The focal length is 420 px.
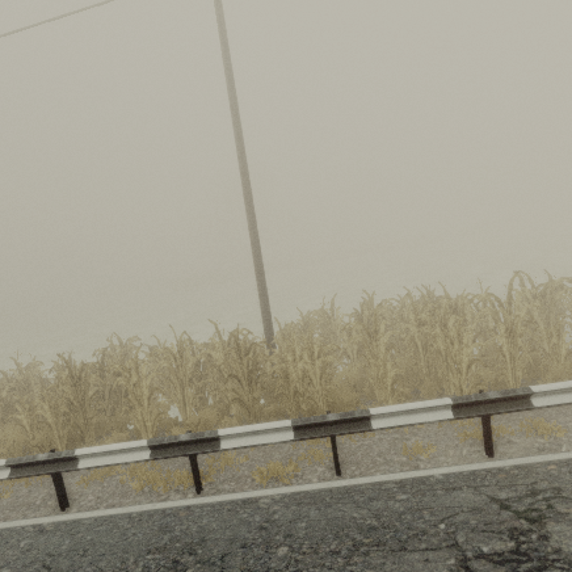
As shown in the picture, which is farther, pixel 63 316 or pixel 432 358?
pixel 63 316

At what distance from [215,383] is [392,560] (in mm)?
6260

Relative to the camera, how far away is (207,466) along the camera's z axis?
659cm

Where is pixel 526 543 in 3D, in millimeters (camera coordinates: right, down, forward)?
(2188, 2363, 3823)

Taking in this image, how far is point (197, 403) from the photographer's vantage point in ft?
31.3

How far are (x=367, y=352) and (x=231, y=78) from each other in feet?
27.5

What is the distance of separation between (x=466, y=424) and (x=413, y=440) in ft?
3.07

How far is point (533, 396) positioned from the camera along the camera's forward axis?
5.42 m

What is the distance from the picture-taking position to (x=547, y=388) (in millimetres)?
5339

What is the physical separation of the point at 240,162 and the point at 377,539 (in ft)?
32.4

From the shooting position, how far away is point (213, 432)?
5468 millimetres

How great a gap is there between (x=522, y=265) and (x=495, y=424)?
24.9 metres

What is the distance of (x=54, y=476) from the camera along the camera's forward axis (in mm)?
5731

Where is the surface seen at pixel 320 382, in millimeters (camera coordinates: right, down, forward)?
(614, 1768, 7561)

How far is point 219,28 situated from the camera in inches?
460

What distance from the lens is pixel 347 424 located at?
216 inches

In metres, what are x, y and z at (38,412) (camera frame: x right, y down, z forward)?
(-4.77, 2.45, 7.72)

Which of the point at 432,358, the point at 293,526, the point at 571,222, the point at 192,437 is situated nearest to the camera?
the point at 293,526

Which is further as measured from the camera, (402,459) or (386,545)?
(402,459)

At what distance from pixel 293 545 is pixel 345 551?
55cm

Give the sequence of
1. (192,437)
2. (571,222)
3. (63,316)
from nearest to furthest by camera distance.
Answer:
(192,437) < (63,316) < (571,222)

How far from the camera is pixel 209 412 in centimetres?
754

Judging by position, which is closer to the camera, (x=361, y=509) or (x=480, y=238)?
(x=361, y=509)
